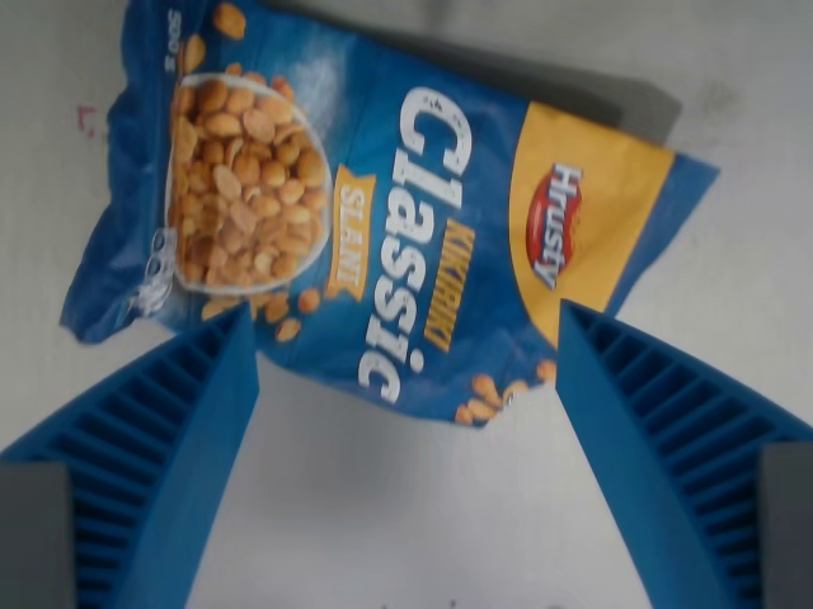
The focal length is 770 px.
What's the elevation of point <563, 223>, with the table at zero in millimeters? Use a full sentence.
Measured up from the table, point <563, 223> is at 28mm.
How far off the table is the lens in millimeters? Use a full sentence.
The lens's height over the table is 311mm.
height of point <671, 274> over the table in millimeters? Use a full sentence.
Point <671, 274> is 0mm above the table.
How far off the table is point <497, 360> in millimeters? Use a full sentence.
Point <497, 360> is 31mm above the table.
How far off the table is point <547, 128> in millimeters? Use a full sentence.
Measured up from the table, point <547, 128> is at 25mm.
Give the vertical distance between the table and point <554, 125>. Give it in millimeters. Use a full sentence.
Point <554, 125> is 25mm above the table.
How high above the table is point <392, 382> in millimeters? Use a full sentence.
Relative to the table, the height of point <392, 382> is 22mm.
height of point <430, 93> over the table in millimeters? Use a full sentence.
Relative to the table, the height of point <430, 93> is 16mm.
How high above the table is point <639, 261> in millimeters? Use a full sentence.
Measured up from the table, point <639, 261> is at 34mm.
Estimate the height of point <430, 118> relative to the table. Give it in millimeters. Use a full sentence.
Relative to the table, the height of point <430, 118> is 17mm.
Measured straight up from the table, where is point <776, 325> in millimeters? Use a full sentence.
Relative to the table, the height of point <776, 325> is 0mm.
